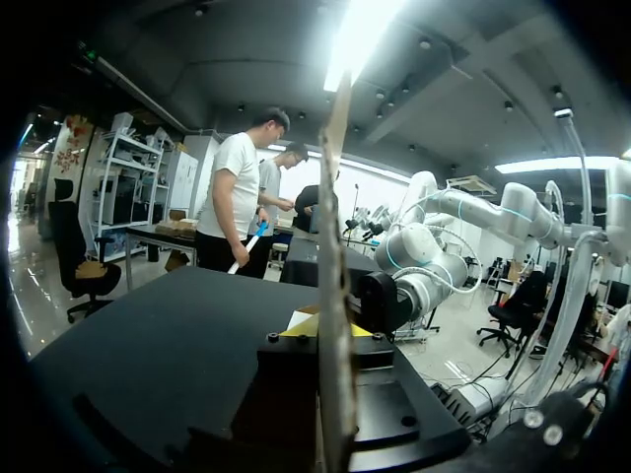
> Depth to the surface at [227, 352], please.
31 cm
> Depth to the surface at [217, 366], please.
27 cm
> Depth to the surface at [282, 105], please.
358 cm
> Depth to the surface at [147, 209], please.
237 cm
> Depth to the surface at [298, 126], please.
413 cm
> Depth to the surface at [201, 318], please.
39 cm
